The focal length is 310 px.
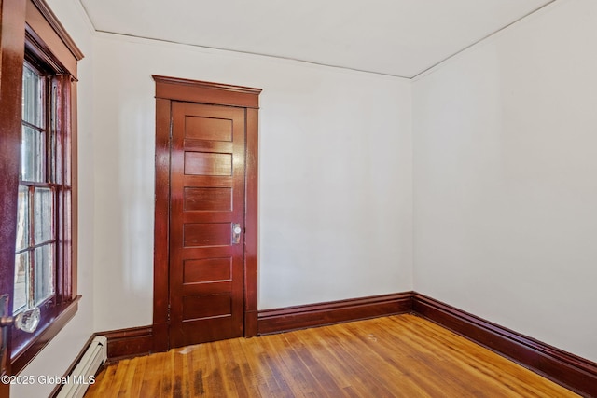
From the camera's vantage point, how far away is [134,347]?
8.54ft

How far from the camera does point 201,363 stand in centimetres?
247

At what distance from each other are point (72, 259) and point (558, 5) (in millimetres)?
3791

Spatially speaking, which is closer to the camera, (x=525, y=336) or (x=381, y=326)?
(x=525, y=336)

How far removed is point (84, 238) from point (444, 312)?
3301 mm

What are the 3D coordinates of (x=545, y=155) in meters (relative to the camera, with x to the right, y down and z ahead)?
(1.84, -0.33, 2.32)

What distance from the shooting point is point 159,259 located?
270cm

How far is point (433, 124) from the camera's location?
334 centimetres

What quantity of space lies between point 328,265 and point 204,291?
127cm

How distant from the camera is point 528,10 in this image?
7.68ft

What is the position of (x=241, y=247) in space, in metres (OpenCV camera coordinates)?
(-0.55, 0.46, 2.96)

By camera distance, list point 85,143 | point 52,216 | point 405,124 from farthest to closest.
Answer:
point 405,124 → point 85,143 → point 52,216

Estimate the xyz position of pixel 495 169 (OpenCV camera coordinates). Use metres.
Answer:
(1.70, -0.26, 2.67)

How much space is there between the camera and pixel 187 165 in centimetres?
280

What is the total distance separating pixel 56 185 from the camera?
6.33ft

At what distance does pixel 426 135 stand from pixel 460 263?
1.40m

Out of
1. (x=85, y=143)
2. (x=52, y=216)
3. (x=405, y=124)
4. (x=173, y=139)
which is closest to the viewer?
(x=52, y=216)

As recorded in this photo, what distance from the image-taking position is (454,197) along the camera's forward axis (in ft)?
10.2

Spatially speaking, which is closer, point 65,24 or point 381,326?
point 65,24

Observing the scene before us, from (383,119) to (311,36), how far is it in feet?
4.26

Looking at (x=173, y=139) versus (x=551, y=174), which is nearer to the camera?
(x=551, y=174)

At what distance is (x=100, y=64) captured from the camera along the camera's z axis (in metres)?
2.56

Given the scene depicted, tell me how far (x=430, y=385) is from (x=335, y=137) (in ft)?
7.64
